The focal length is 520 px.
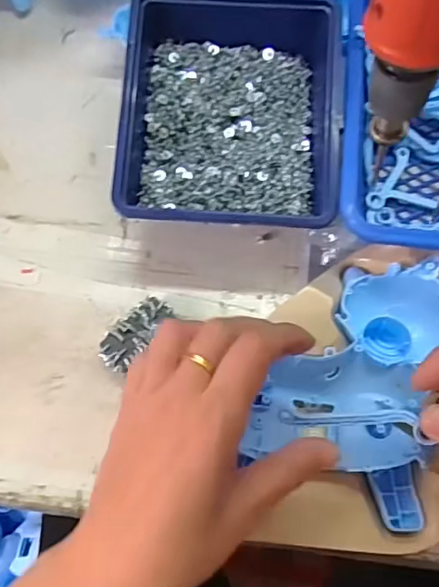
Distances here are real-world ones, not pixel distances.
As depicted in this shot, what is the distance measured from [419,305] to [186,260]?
163 mm

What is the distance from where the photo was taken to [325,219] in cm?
33.0

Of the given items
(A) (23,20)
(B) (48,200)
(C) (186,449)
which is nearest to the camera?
(C) (186,449)

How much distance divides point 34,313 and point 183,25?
0.767 feet

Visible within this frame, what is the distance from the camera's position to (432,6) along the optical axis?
14.9 centimetres

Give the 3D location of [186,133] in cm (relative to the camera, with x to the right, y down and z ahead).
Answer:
(-2.3, -11.3, 37.0)

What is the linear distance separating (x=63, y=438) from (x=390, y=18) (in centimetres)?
29.0

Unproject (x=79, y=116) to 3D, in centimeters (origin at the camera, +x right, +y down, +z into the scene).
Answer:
(-11.4, -14.4, 42.5)

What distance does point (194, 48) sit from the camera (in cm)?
38.4

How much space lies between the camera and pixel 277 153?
0.364m

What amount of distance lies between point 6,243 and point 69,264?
50 millimetres

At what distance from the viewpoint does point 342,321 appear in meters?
0.306

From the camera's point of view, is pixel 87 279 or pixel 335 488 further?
pixel 87 279

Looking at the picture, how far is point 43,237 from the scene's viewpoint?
0.383 m

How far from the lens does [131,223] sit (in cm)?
38.5

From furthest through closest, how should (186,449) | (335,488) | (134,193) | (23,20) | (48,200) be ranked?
(23,20), (48,200), (134,193), (335,488), (186,449)

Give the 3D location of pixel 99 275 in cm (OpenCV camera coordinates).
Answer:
(-8.6, -1.3, 37.1)

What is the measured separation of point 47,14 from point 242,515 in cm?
44.3

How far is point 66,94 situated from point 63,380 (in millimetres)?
241

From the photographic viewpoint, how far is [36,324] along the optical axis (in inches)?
14.14

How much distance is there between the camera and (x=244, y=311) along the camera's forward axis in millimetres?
363

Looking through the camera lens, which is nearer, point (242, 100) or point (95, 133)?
point (242, 100)

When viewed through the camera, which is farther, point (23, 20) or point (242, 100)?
point (23, 20)
